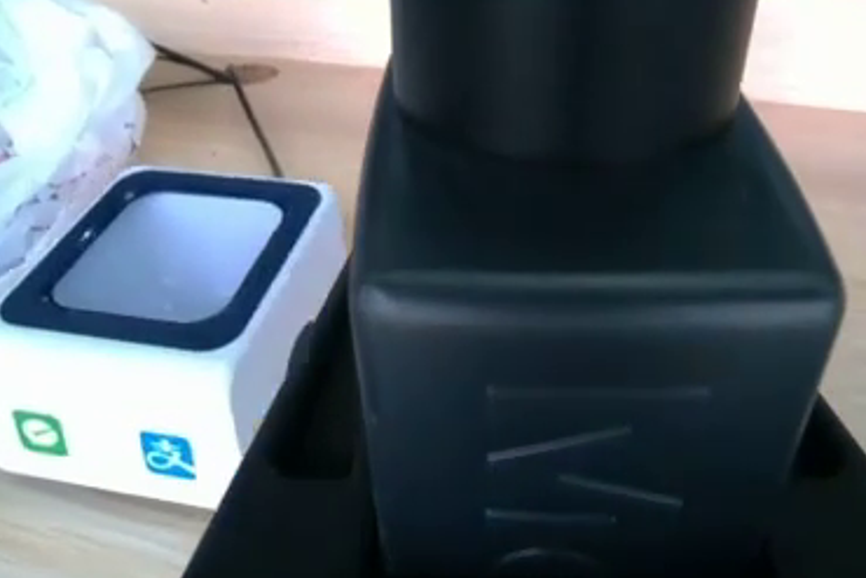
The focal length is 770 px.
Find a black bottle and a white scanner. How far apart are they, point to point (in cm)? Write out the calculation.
Black bottle: at (583, 347), depth ≈ 5.7 cm
White scanner: at (150, 363), depth ≈ 23.2 cm
Offset across the image ≈ 10.7 cm
Depth offset = 23.2 − 5.7 = 17.5 cm
Total distance = √(offset across the image² + depth offset²) = √(10.7² + 17.5²) = 20.5 cm
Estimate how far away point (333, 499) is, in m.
0.08
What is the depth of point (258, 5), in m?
0.61
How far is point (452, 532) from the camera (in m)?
0.07
